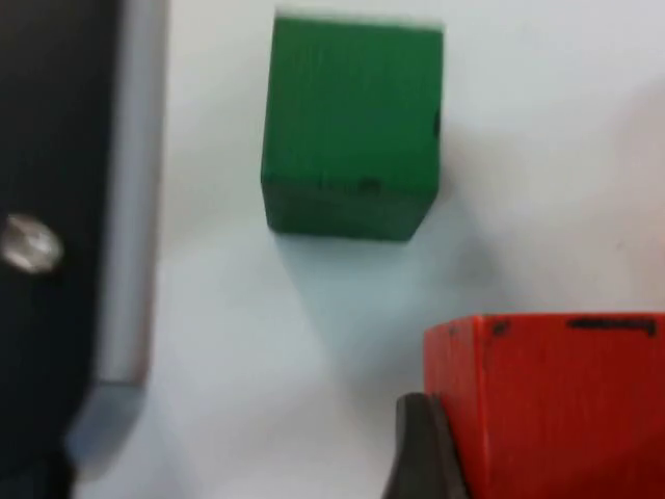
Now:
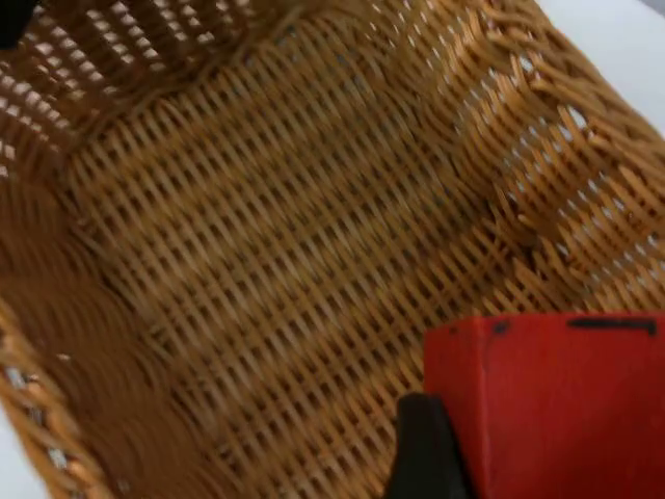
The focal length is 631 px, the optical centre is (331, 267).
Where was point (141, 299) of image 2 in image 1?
out of view
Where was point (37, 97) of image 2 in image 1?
out of view
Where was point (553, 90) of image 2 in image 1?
out of view
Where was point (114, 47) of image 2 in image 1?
out of view
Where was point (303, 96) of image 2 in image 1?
out of view
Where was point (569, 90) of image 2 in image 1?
out of view
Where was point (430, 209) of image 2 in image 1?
out of view
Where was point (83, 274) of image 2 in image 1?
out of view
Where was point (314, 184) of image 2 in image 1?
out of view
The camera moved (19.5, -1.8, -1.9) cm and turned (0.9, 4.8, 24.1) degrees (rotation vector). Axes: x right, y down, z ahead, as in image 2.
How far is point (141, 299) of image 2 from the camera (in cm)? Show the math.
Match in image 1: out of view, so can't triangulate
Estimated depth ≈ 22.8 cm
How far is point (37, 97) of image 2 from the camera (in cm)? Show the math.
Match in image 1: out of view, so can't triangulate
Estimated depth ≈ 22.8 cm
